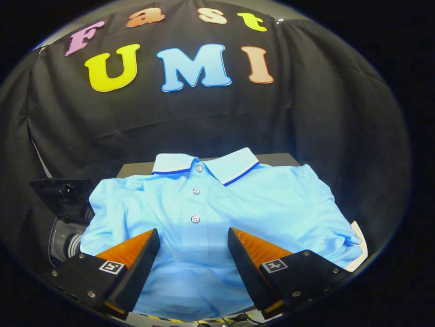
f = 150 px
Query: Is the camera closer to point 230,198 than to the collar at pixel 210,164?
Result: Yes.
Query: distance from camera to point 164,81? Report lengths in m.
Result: Looks like 0.606 m.
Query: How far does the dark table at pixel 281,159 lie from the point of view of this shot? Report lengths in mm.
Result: It's roughly 293 mm from the lens.
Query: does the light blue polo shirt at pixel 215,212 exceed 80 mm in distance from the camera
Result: Yes.
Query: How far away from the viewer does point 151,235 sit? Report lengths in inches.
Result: I'd estimate 4.6 in.
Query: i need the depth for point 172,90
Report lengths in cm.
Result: 64.1 cm from the camera.
